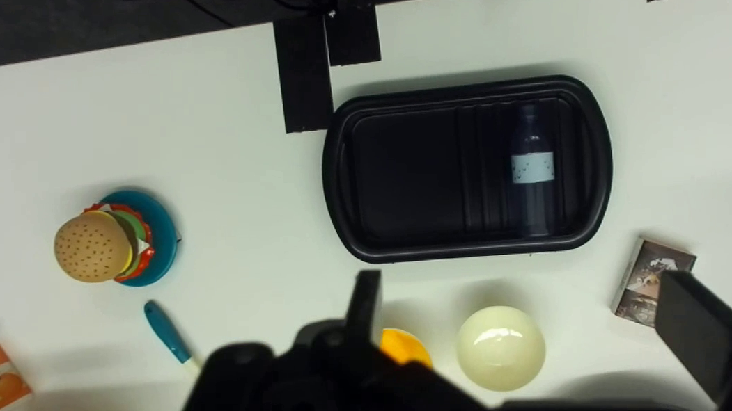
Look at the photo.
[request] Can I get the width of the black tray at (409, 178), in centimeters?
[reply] roughly 15.4 centimeters
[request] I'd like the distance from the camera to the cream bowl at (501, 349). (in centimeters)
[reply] The camera is 48.4 centimeters from the cream bowl at (501, 349).
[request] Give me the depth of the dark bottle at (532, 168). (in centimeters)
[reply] Somewhere near 44.1 centimeters.
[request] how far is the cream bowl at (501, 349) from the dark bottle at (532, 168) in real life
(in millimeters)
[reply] Roughly 174 millimeters.
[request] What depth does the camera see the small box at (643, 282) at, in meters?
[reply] Estimated at 0.464 meters.
